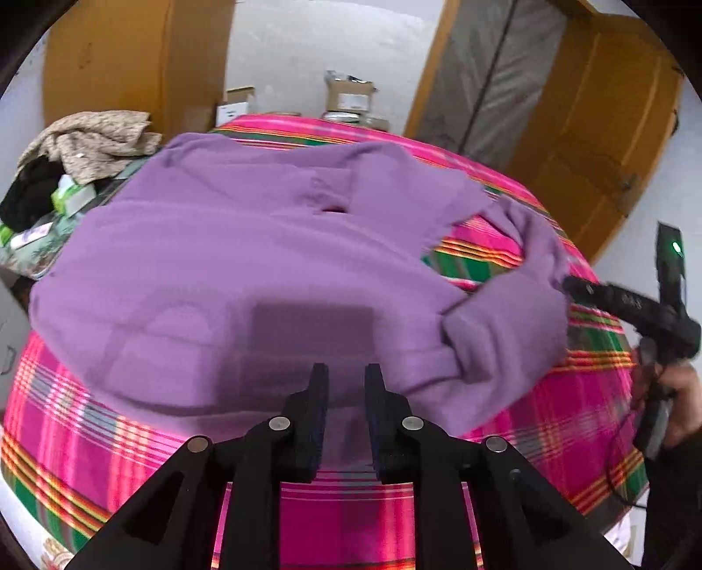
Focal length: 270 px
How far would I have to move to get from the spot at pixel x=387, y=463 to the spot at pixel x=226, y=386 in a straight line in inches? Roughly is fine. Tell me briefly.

They're about 4 in apart.

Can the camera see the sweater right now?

Yes

